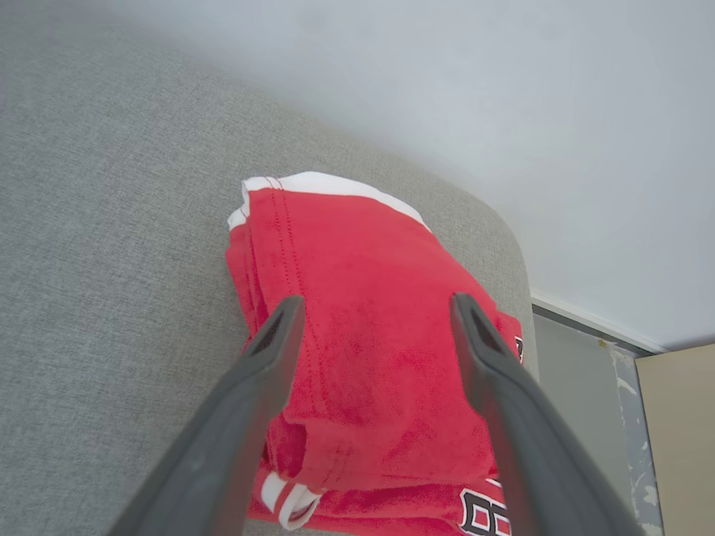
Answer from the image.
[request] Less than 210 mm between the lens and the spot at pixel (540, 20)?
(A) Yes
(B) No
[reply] (B) No
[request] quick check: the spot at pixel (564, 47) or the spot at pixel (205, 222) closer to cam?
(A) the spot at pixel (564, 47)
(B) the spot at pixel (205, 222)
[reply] (B) the spot at pixel (205, 222)
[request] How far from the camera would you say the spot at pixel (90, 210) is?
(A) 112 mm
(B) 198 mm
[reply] (B) 198 mm
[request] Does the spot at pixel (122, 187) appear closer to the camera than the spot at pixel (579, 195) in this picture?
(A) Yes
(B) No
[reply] (A) Yes
